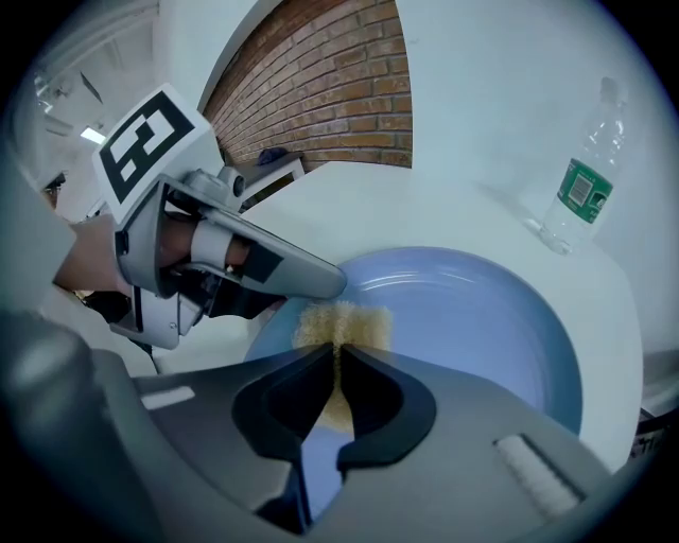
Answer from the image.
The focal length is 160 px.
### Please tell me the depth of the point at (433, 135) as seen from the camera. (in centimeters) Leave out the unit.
22.8

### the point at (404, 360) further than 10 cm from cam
No

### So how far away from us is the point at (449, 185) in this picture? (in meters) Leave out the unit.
0.245

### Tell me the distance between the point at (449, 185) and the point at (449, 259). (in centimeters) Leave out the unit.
21.9

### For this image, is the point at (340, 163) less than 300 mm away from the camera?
No

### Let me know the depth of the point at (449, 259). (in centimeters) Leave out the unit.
12.3

